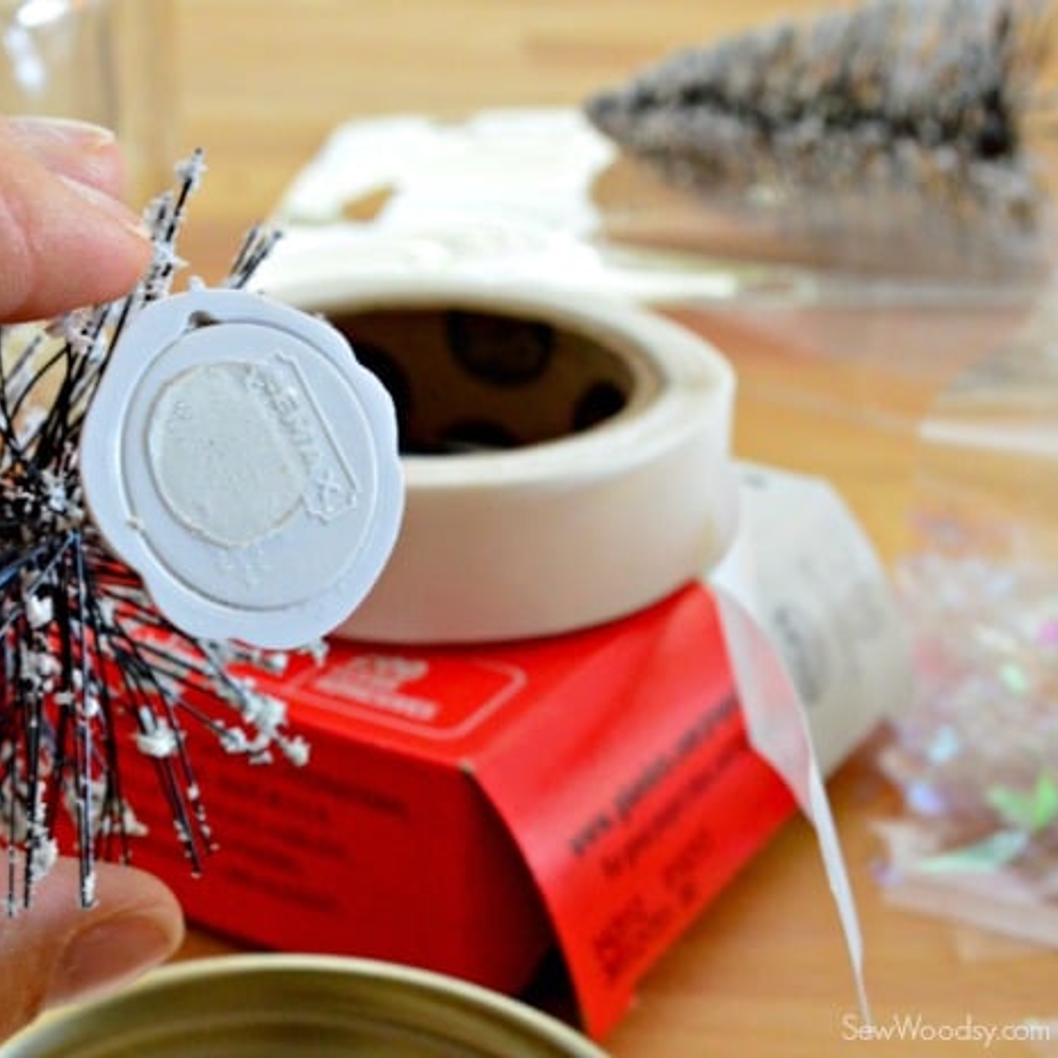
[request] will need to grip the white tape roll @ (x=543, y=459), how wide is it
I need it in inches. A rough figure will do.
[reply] Probably around 3 inches.
